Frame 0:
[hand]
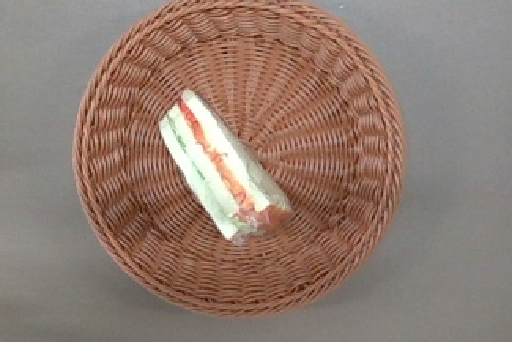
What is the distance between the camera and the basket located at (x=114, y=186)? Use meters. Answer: roughly 0.576 metres
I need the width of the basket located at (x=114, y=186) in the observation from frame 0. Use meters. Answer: roughly 0.292 metres
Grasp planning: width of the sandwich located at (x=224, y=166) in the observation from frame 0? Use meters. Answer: roughly 0.055 metres
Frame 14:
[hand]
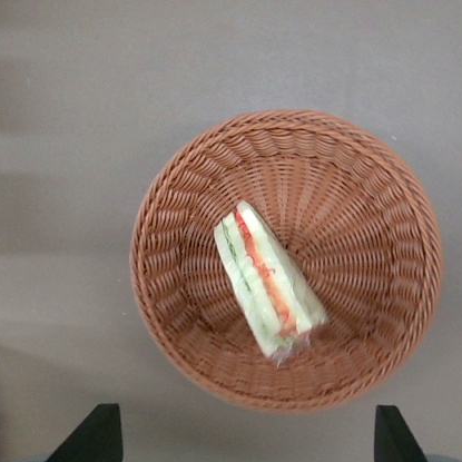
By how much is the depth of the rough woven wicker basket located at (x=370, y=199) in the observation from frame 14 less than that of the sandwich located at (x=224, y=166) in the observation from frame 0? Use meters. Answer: 0.067 metres
